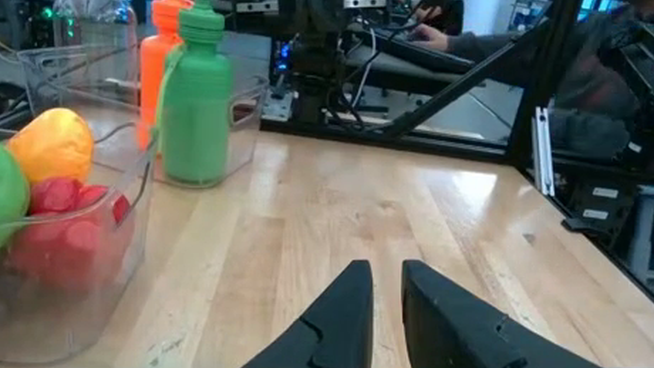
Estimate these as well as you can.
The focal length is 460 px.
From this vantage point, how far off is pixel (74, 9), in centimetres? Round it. Estimated at 49 centimetres.
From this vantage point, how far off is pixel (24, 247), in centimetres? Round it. Estimated at 25 centimetres.
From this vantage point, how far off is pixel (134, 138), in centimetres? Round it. Estimated at 55 centimetres.
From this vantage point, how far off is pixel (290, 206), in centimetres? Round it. Estimated at 52 centimetres.
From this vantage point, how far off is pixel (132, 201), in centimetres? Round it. Estimated at 33 centimetres.
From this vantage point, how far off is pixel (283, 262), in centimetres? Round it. Estimated at 42 centimetres.
